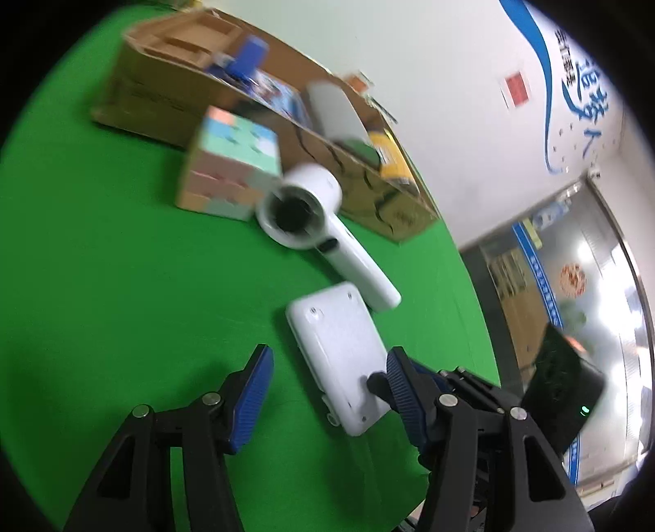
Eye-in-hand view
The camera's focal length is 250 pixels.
How much extra distance from the camera does point (235, 257) have compared with point (273, 448) in cm?
4.0
Measured from the camera, is point (387, 208) farther than point (273, 183)?
Yes
I want to know how far point (224, 75) is from the camera. Use cm.
13.2
Find the depth of point (252, 111). Use cm.
14.4
What distance separates point (178, 233) from the camera in cm?
14.4
